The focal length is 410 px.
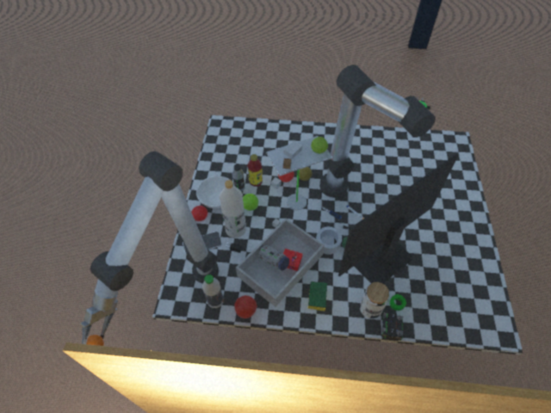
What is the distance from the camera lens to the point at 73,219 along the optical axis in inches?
105.78

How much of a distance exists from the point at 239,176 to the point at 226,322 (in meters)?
0.627

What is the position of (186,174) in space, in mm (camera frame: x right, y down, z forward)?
(-624, -226, 2908)

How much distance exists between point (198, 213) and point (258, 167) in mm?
331

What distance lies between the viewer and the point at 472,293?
1595 millimetres

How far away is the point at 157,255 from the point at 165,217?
0.939 ft

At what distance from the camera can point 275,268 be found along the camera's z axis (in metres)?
1.665

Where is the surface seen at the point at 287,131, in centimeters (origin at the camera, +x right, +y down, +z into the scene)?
(6.0, -38.8, 213.2)

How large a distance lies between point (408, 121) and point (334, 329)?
2.569 ft

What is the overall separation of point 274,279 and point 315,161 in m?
0.489

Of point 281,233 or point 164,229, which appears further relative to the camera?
point 164,229

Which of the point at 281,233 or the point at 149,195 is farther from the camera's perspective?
the point at 281,233

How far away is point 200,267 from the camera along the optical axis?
1.525 m

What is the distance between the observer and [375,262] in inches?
65.62

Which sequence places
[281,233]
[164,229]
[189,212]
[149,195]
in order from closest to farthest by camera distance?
[149,195]
[189,212]
[281,233]
[164,229]

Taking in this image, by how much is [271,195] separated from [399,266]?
634 mm

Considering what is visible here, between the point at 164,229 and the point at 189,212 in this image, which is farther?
the point at 164,229

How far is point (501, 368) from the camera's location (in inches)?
83.29

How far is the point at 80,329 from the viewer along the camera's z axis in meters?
2.257

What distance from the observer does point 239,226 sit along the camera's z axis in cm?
169.8

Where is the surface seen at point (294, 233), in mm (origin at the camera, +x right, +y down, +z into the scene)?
(78, 114, 1742)

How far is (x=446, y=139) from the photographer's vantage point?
2.087 meters

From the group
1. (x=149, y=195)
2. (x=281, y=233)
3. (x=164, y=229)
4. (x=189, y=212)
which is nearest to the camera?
(x=149, y=195)
